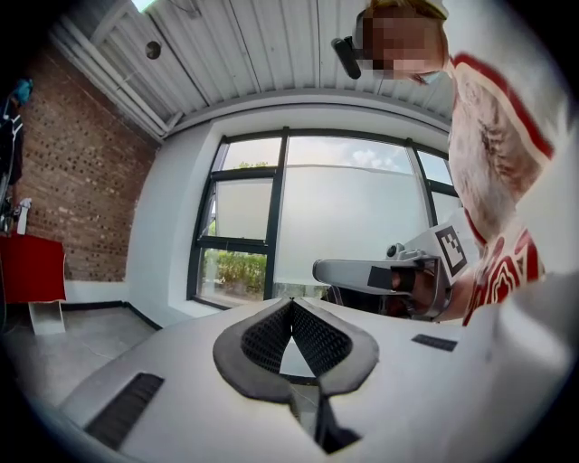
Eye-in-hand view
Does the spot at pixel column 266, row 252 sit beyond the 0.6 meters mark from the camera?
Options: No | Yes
Yes
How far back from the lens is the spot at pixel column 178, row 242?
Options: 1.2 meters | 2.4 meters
1.2 meters
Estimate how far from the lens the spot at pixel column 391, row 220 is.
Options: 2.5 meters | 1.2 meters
1.2 meters
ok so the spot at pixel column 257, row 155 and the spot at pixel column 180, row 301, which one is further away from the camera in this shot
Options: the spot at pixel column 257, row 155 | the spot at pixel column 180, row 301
the spot at pixel column 257, row 155
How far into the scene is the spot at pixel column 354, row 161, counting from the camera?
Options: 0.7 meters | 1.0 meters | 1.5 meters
1.5 meters
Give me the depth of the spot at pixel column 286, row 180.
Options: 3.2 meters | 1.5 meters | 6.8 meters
1.5 meters
